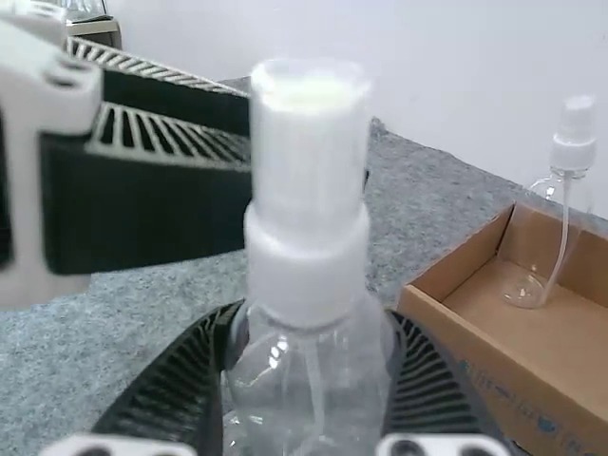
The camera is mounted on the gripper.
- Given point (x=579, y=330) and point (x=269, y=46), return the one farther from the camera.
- Point (x=269, y=46), by depth.
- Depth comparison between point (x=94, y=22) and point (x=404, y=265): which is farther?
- My answer is point (x=94, y=22).
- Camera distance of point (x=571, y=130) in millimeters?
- I'd estimate 250 mm.
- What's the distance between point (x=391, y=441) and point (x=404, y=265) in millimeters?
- Estimated: 276 mm.
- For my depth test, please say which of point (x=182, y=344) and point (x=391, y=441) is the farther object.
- The more distant is point (x=182, y=344).
